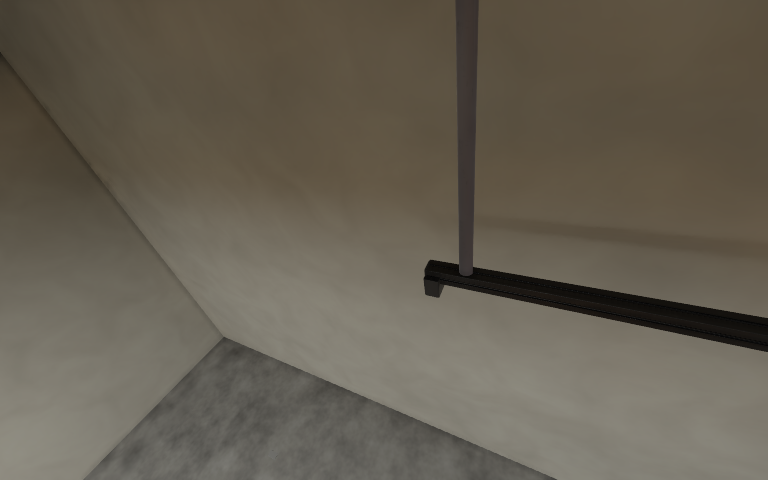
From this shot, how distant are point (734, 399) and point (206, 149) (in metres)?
2.731

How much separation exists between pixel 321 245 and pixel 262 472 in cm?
228.7

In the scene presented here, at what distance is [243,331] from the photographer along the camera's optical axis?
3.417 m

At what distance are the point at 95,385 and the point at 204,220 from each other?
2.110m

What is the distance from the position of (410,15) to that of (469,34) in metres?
0.591

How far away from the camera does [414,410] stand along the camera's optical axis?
2.633 m

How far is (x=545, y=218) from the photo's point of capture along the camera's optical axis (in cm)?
106.9

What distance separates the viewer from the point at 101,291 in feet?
8.872

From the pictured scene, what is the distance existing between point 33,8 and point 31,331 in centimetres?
231.0

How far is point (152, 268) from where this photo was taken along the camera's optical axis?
305.1 cm

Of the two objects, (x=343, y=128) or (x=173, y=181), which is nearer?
(x=343, y=128)

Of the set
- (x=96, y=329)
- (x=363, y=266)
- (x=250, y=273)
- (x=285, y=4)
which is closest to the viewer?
(x=285, y=4)

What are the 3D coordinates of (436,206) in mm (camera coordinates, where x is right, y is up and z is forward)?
(222, 141, 1241)

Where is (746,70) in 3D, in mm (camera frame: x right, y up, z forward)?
(820, 383, 664)

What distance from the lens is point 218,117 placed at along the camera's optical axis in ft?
4.881

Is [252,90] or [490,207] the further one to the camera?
[252,90]

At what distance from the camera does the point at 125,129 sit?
1929 millimetres

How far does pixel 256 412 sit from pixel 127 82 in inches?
118.00

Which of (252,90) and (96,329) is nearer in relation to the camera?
(252,90)

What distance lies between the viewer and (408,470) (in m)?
2.431

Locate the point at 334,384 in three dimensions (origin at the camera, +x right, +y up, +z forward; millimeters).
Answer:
(-528, -1541, 3134)

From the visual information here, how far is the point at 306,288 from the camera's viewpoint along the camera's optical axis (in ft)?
7.064

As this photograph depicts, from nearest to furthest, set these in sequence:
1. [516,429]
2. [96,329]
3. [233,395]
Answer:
[516,429]
[96,329]
[233,395]
